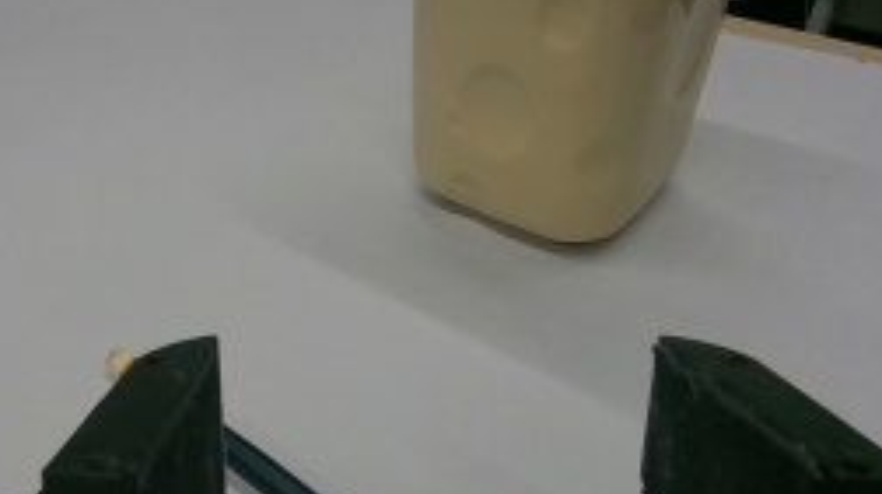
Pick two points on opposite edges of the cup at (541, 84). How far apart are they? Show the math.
Actual size ≈ 9.6 cm
Edges: (414, 84), (701, 84)
Size in pixels = 701 - 414 = 287 px
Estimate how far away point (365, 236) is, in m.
0.27
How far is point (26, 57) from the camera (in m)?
0.39
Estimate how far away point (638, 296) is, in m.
0.24
